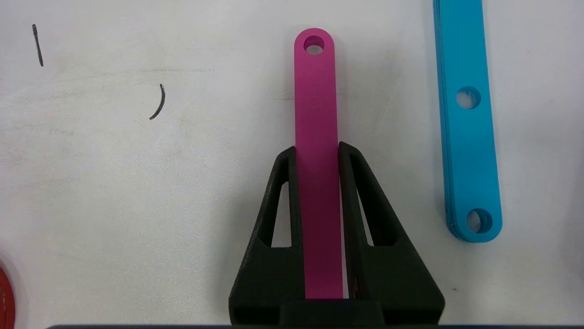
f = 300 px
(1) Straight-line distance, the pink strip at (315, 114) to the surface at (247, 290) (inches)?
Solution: around 3.0 in
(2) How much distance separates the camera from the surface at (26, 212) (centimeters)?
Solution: around 13.4 cm
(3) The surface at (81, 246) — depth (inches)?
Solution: around 5.1 in
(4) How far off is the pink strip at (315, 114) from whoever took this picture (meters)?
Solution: around 0.126 m
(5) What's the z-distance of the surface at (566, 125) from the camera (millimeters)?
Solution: around 125 mm
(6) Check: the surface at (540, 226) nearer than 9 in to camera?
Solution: yes
